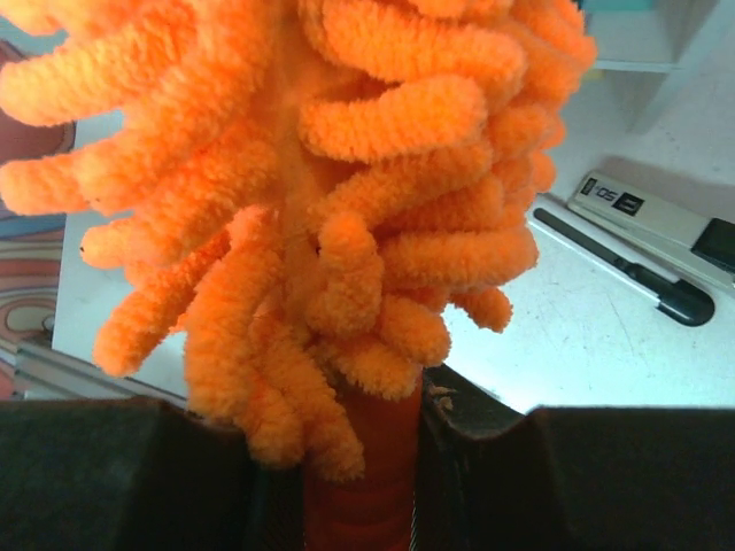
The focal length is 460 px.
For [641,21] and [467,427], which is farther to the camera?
[641,21]

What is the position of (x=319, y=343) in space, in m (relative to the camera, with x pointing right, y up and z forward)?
(-0.008, -0.011, 0.076)

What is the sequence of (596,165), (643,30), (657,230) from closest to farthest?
(643,30)
(657,230)
(596,165)

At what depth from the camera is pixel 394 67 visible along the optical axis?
0.202 feet

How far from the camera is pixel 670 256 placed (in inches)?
12.80

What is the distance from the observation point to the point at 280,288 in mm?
73

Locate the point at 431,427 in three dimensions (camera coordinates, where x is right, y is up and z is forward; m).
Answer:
(0.010, -0.024, 0.073)

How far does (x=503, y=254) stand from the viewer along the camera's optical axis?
2.86 inches

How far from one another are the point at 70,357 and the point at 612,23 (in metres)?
0.647

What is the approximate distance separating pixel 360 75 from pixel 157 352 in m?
0.519

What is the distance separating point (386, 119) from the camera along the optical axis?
6.2cm

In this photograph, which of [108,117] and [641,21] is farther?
[108,117]

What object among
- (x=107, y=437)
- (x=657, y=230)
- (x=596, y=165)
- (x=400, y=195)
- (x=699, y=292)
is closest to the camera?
(x=107, y=437)

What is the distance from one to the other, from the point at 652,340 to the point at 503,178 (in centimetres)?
33.3

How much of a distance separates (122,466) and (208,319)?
0.112 ft

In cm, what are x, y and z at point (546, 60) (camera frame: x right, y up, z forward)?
(2.9, 3.5, 7.2)

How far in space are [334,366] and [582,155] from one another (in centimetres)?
34.9

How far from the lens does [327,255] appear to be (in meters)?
0.068

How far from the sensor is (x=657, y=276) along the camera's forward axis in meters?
0.327

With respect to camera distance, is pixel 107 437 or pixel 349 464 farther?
pixel 349 464

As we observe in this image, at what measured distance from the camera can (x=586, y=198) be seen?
32.5 cm

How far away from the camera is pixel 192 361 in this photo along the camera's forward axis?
0.207ft

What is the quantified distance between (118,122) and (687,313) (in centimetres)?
59.9
